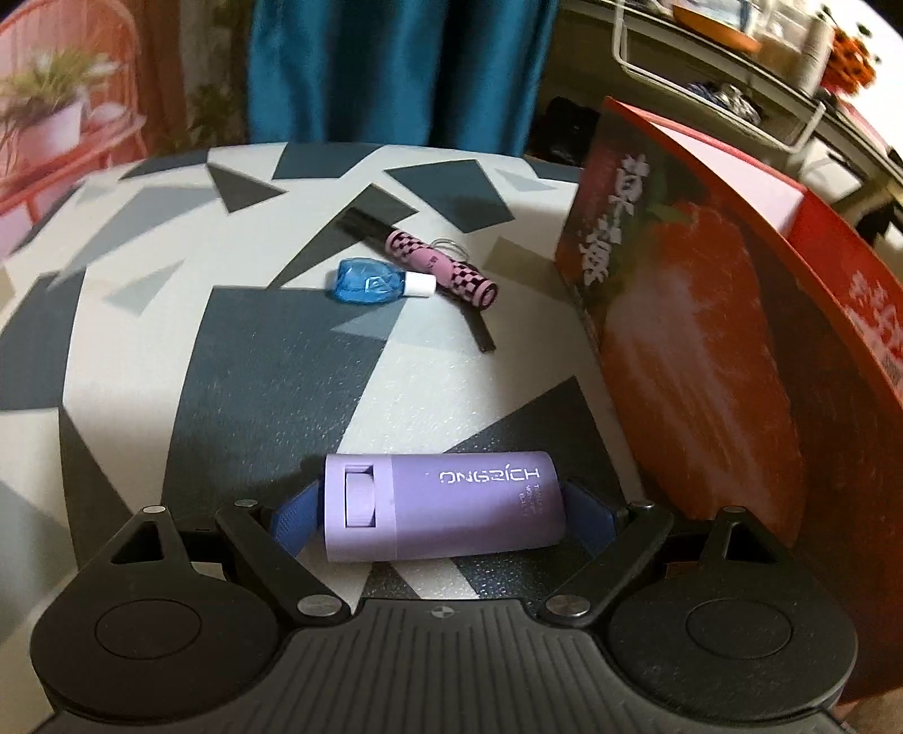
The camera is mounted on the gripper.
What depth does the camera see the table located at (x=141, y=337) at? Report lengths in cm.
19.0 cm
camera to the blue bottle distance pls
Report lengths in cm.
22.1 cm
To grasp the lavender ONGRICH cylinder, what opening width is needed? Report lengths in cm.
3.6 cm
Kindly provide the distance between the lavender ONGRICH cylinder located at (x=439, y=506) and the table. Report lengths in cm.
18.7 cm
